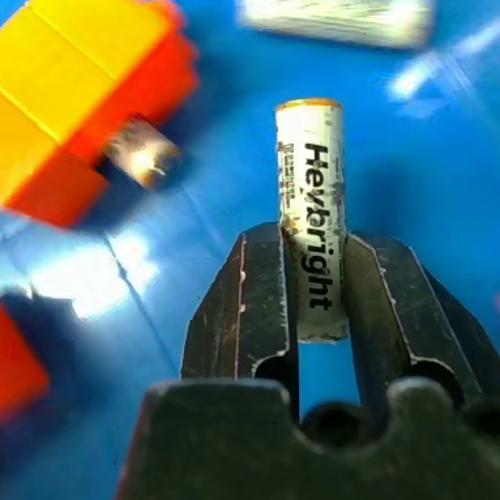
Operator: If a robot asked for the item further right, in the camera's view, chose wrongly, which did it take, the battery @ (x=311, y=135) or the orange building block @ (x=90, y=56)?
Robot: the orange building block
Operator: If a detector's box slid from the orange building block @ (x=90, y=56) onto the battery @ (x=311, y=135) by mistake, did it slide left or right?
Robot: right
